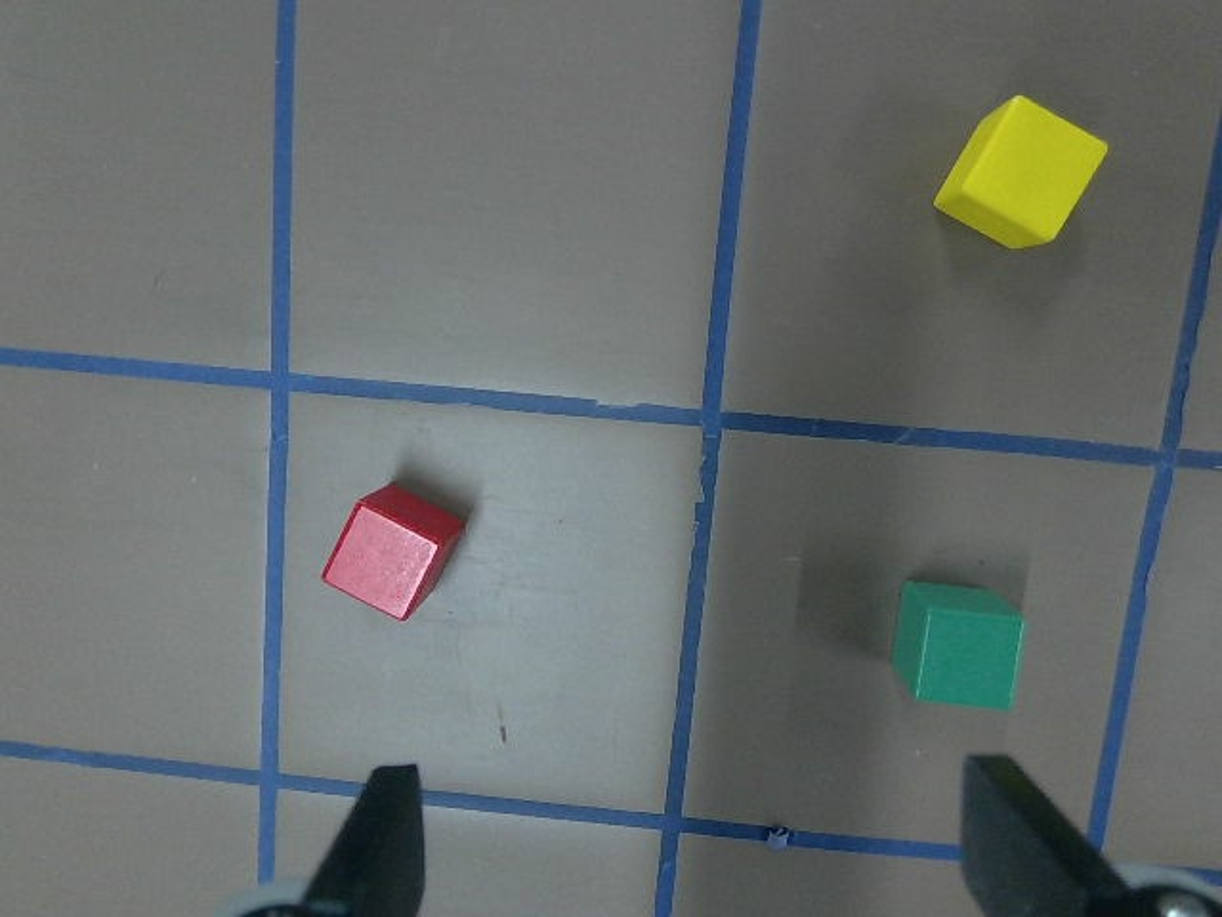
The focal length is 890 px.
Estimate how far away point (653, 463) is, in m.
0.498
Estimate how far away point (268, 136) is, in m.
0.476
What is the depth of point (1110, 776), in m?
0.513
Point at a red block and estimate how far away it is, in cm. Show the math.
Location: (396, 543)
Opposite edges: (367, 602), (419, 498)
Size in pixels = sqrt((419 - 367)^2 + (602 - 498)^2) = 116 px
Actual size: about 6.4 cm
Distance from the camera = focal length * actual size / size in pixels = 890 * 6.4 / 116 = 49.1 cm
